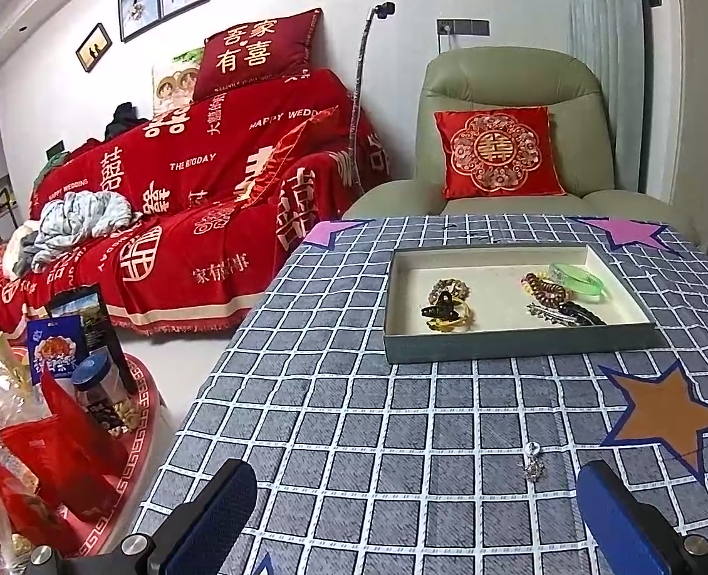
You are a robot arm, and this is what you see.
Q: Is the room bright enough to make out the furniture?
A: Yes, the room is well lit and the furniture is easy to see.
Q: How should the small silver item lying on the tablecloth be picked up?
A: Pinch it gently.
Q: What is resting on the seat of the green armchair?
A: A red cushion with a round decorative pattern is on the armchair.
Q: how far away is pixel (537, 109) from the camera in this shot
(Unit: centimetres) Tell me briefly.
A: Somewhere near 121.7 cm.
